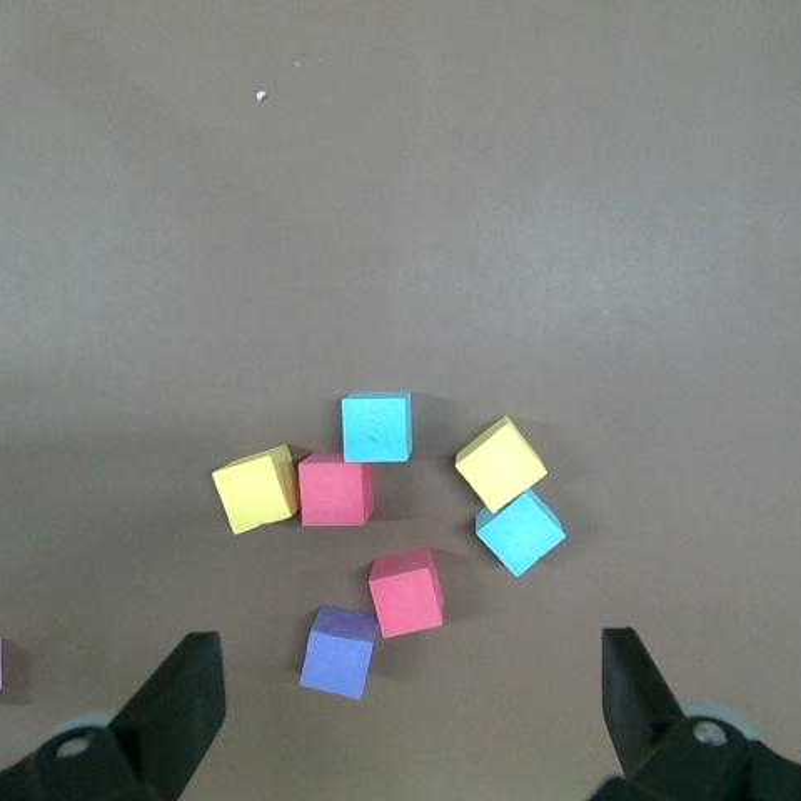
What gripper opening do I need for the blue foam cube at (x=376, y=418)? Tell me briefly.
0.063 meters, roughly.
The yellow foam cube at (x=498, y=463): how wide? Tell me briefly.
Probably around 0.063 meters.
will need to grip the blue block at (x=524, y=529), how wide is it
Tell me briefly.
Close to 0.064 meters.
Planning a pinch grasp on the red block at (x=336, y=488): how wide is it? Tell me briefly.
0.067 meters, roughly.
